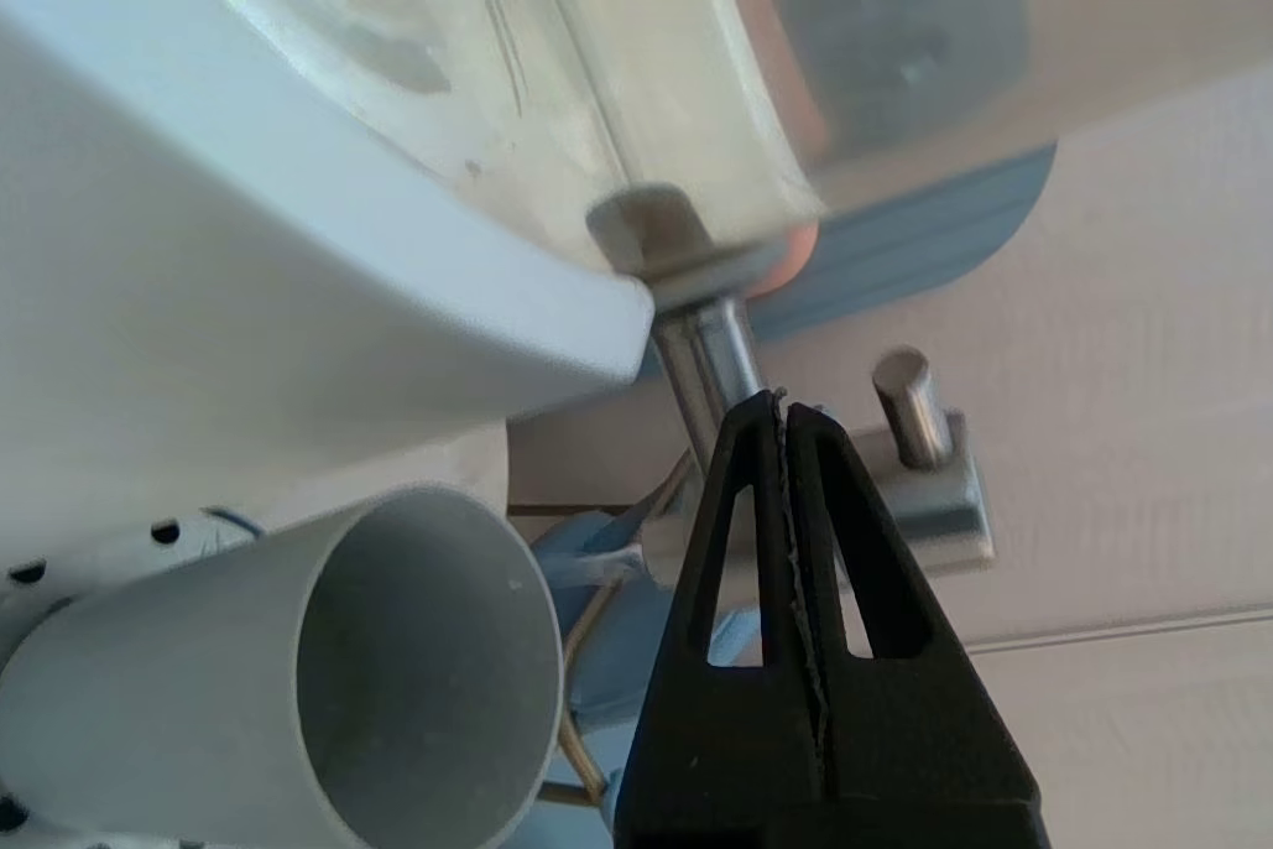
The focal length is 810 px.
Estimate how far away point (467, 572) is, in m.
0.200
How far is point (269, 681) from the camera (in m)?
0.139
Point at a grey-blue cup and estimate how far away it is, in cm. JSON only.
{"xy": [283, 694], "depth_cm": 13.6}
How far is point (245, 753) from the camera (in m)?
0.141
